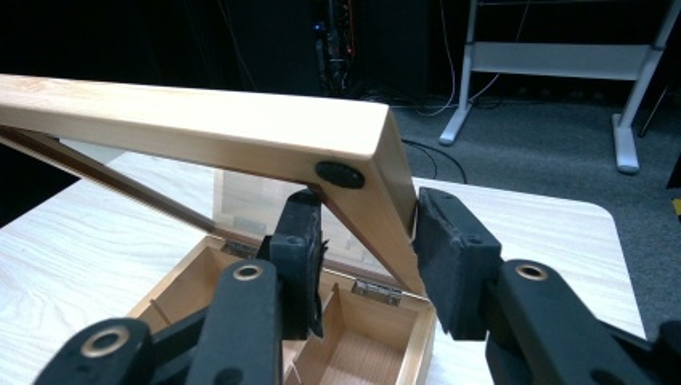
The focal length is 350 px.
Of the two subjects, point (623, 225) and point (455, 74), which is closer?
point (623, 225)

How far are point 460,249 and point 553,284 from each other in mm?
18

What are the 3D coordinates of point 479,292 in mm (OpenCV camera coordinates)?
(30, 21, 75)

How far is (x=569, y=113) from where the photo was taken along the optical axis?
6.408 ft

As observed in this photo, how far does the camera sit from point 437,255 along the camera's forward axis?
0.085 m

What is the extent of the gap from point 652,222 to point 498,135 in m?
0.770

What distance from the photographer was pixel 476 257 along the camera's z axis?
0.072m

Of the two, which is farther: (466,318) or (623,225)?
(623,225)

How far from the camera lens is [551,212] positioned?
1.414 ft

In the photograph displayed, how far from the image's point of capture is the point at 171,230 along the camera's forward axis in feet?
1.555

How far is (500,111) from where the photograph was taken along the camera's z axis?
204.8 centimetres

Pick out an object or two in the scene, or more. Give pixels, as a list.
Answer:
- lid (199,121)

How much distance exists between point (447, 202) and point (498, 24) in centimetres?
208.3

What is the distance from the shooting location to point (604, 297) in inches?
13.12

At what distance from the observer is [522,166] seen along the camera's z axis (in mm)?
1603

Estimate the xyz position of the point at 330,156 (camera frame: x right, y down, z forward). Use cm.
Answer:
(-0.2, -0.8, 7.5)

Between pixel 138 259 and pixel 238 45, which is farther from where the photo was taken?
pixel 238 45

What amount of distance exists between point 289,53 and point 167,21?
1.814ft
